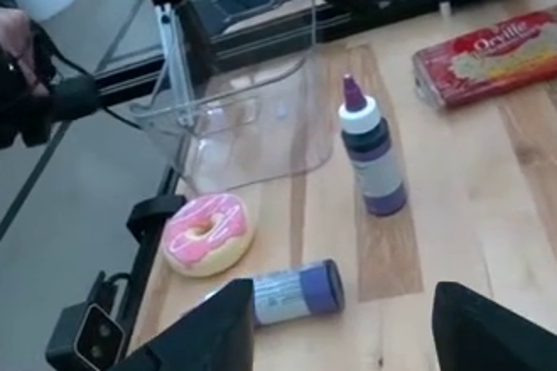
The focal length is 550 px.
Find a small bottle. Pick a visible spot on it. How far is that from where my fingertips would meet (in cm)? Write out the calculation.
Where the fingertips would meet: at (346, 304), depth ≈ 10.9 cm
Small bottle: at (367, 137), depth ≈ 39.0 cm
Forward = object depth − fingertip depth = 39.0 − 10.9 = 28.1 cm
Right of the fingertips ≈ 4.2 cm
Down from the fingertips ≈ -7.1 cm
Straight-line distance = √(forward² + right² + down²) = √(28.1² + 4.2² + (-7.1)²) = 29.3 cm
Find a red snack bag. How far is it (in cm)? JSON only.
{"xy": [551, 41], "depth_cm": 50.8}
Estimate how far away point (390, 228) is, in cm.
42.9
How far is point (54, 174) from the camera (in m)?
2.669
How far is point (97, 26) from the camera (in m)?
3.883
